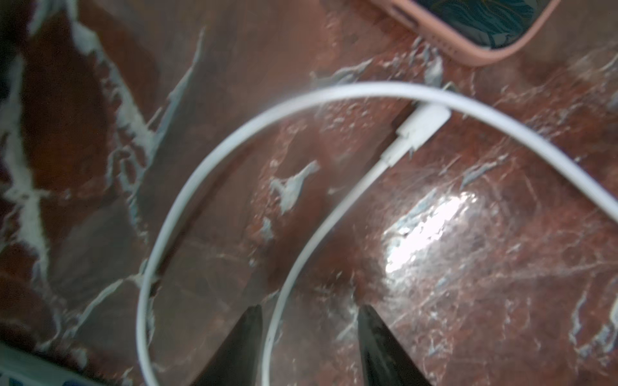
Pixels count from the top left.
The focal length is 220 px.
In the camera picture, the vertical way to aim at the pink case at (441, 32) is up.
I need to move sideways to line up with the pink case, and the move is 42 mm to the right.
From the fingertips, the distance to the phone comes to 115 mm.
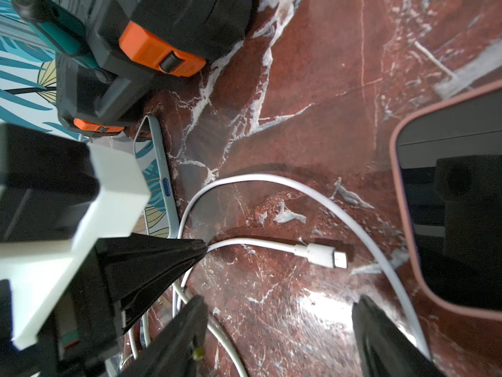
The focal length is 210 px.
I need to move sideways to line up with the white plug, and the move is 23 mm to the right.
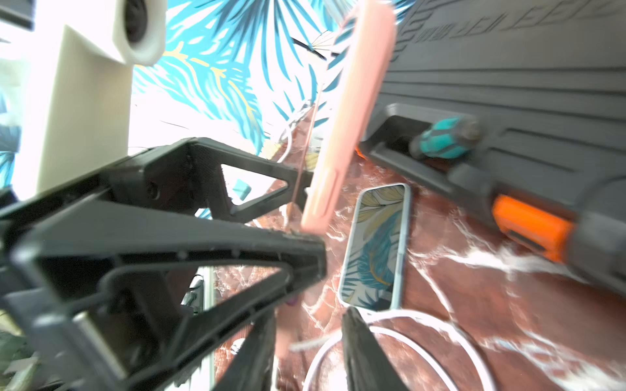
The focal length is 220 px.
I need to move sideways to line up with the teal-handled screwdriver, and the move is 100 mm to the right.
